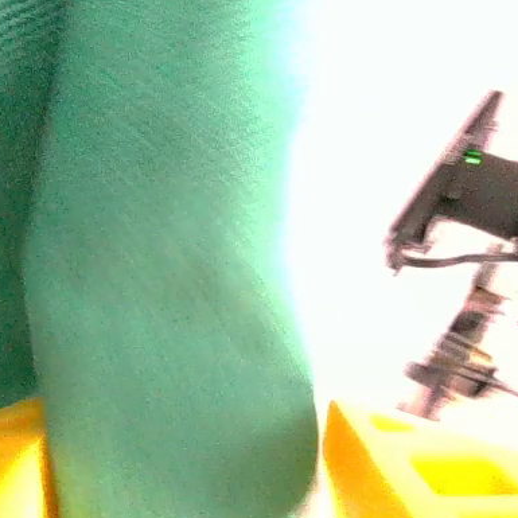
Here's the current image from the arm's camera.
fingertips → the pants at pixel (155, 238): 4 centimetres
